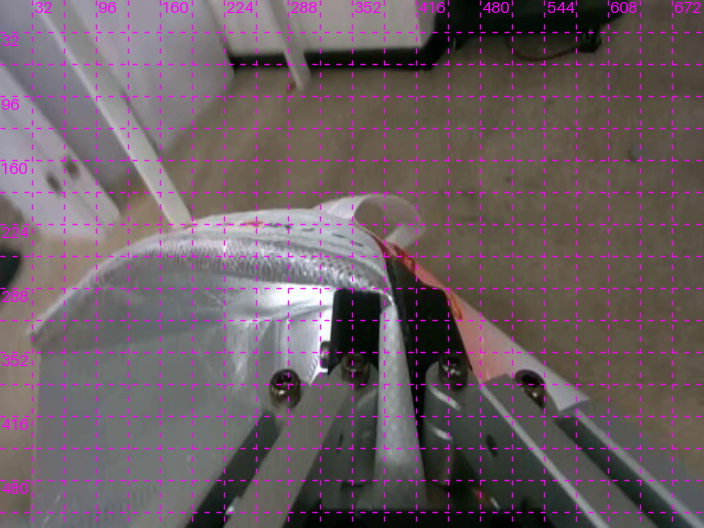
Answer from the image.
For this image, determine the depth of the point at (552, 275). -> approx. 0.523 m
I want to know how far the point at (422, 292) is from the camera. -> approx. 0.120 m
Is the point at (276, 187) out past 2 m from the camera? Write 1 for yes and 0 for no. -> 0
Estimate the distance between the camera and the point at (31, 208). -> approx. 1.074 m
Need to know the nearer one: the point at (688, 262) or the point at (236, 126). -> the point at (688, 262)
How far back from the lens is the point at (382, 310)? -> approx. 0.117 m
